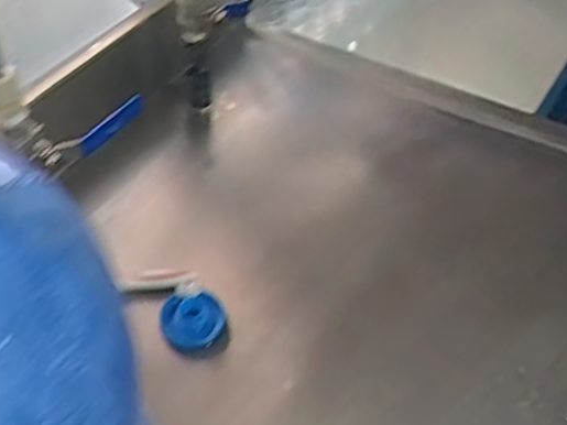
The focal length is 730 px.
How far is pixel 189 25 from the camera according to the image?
747 millimetres

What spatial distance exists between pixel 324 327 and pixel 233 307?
0.092 meters

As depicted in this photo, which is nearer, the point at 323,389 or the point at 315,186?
the point at 323,389

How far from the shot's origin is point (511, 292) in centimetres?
92.3

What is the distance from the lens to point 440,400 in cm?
67.1

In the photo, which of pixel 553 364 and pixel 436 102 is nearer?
pixel 436 102

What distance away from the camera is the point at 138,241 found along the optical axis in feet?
2.628

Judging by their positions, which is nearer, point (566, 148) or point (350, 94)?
point (566, 148)

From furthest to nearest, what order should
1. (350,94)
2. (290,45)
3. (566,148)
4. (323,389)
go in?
(290,45) → (350,94) → (566,148) → (323,389)

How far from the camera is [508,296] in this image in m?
0.927

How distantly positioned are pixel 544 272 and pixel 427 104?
0.829ft

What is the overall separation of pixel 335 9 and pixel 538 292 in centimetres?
52.5

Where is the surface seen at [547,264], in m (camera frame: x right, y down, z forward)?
(0.317, 0.063, 0.882)

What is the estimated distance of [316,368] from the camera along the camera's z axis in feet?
2.282

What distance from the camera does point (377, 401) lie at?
2.261 feet

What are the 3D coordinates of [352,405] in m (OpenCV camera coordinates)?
(0.066, 0.183, 0.691)

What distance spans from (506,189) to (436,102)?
0.128 m

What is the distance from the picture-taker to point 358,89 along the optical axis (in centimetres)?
86.0

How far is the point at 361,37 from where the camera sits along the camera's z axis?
48.82 inches

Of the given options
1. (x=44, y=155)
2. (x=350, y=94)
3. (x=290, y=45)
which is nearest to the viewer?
(x=44, y=155)

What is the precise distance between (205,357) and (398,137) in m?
0.377

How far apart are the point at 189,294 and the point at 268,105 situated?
1.738 feet

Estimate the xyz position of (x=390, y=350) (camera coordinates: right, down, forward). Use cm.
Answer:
(10.2, 13.2, 69.5)
